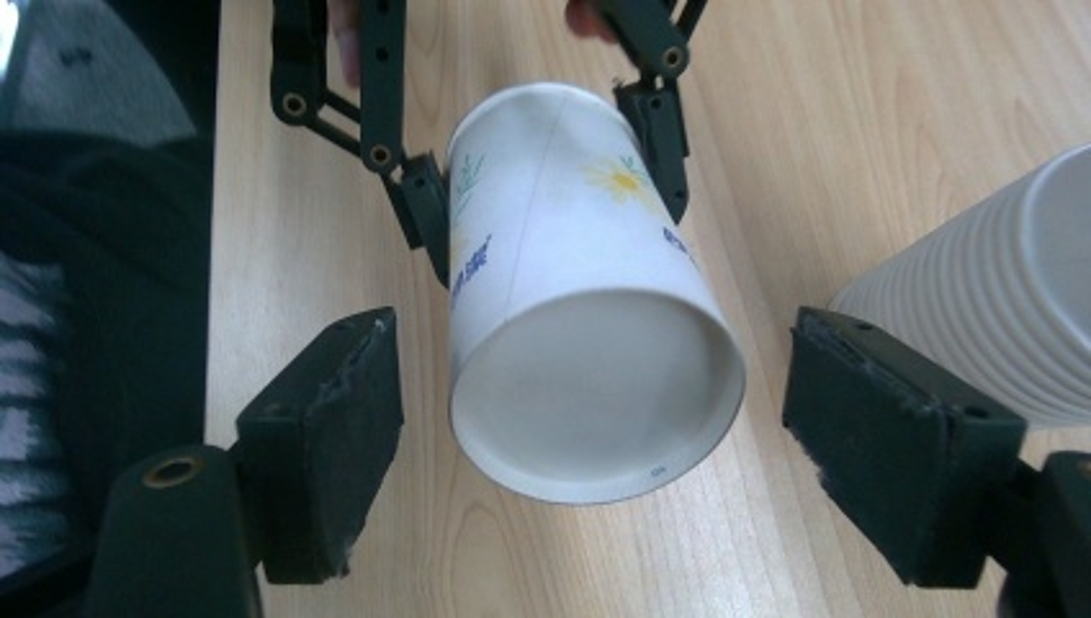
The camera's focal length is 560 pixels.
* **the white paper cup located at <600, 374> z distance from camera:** 0.104m
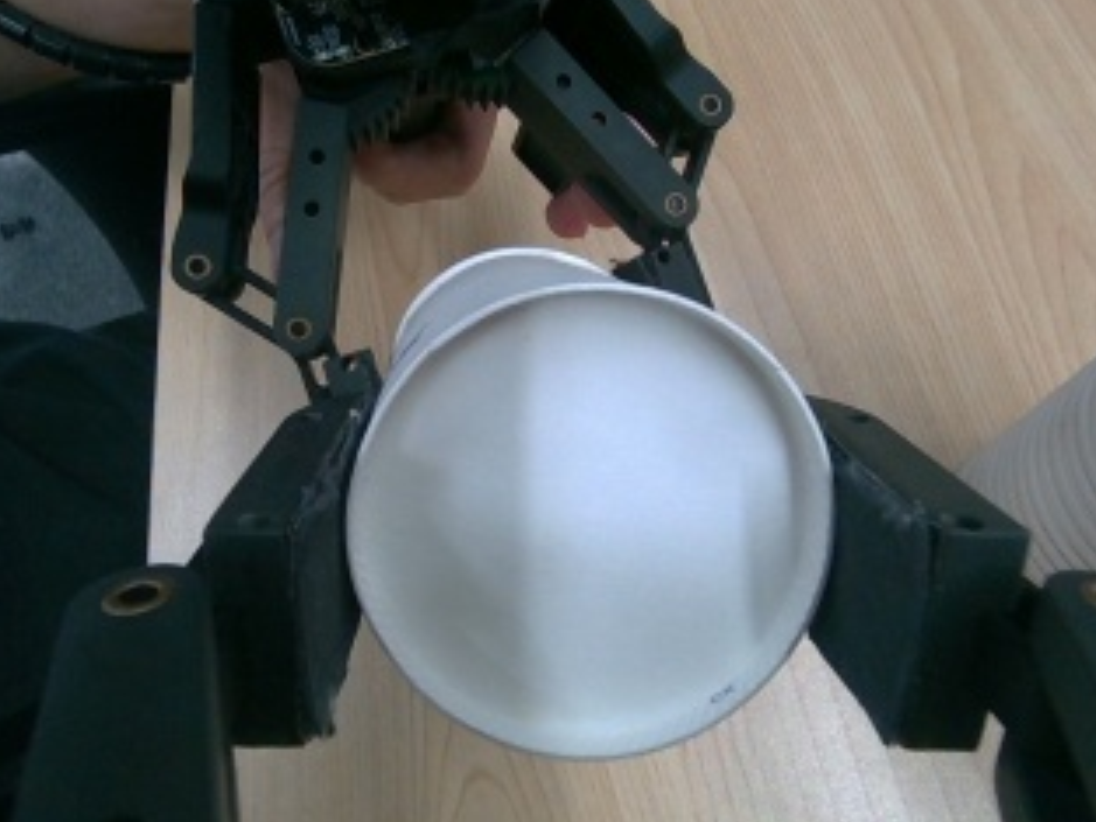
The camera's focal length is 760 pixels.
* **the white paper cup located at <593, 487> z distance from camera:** 0.087m
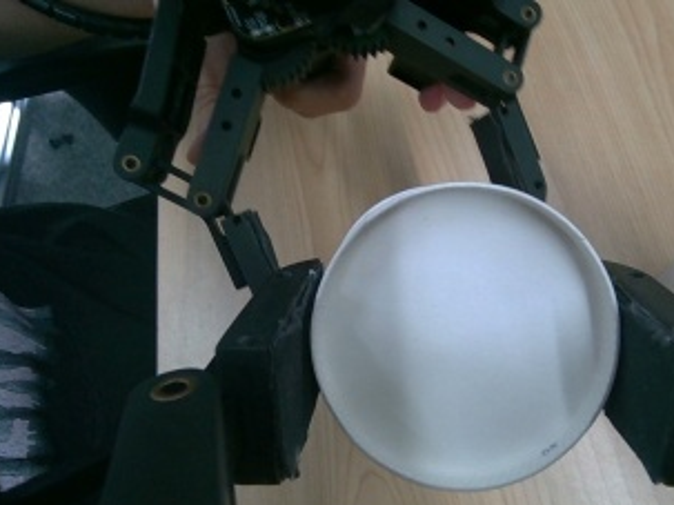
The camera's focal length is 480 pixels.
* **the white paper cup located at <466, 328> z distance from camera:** 0.088m
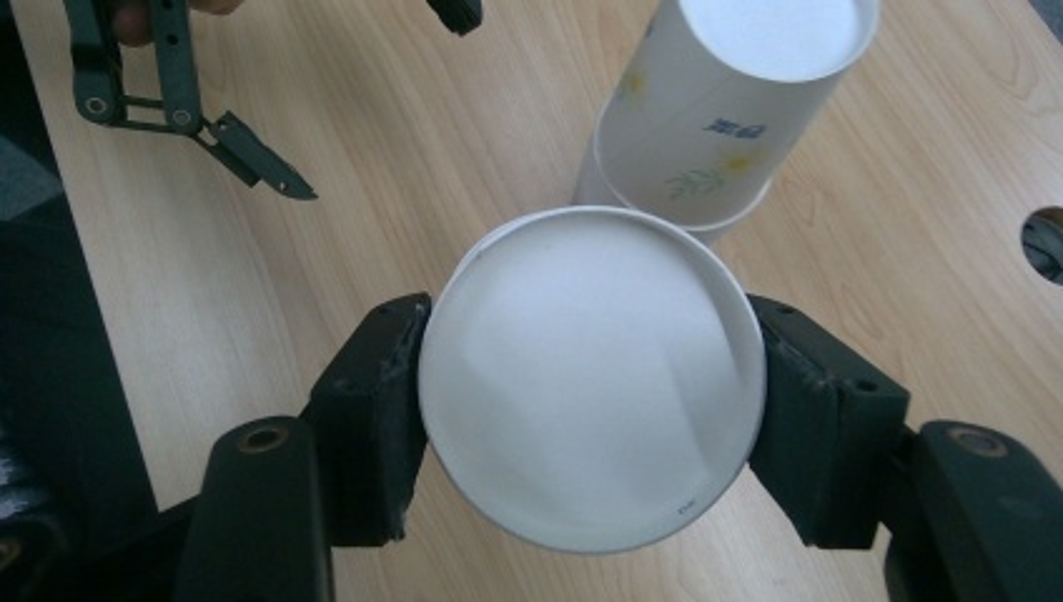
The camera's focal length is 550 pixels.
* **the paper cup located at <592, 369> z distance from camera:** 0.088m
